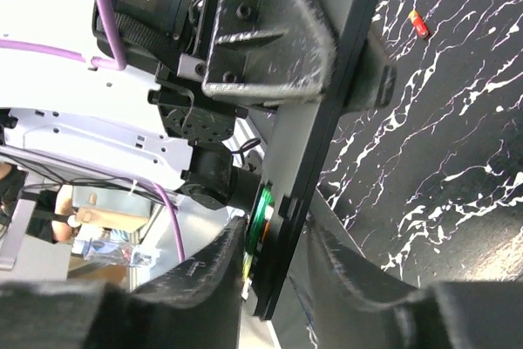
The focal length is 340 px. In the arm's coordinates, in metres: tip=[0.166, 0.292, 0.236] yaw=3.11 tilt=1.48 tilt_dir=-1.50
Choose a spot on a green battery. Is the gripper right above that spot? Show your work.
Green battery: at (259, 219)
Going straight down, the gripper lands at: (278, 225)
Gap right in the picture: about 0.005 m (measured in the arm's xy plane; from this camera angle, the point appears left of the landing spot)
Gap up in the picture: about -0.003 m
Picture right, in the arm's axes = (cos(yaw), sin(yaw)) = (cos(3.11), sin(3.11)) = (-1.000, 0.032)
Picture up, in the arm's axes = (-sin(yaw), cos(yaw)) = (-0.032, -1.000)
Move = gap right * picture right + gap up * picture up = 0.005 * (-1.000, 0.032) + (-0.003) * (-0.032, -1.000) = (-0.005, 0.003) m
Target = tip + move = (0.166, 0.292) + (-0.005, 0.003) = (0.161, 0.295) m
Length of the move = sqrt((-0.005)^2 + 0.003^2) = 0.006 m
Lined up (within 0.02 m)? 0.006 < 0.02, so yes
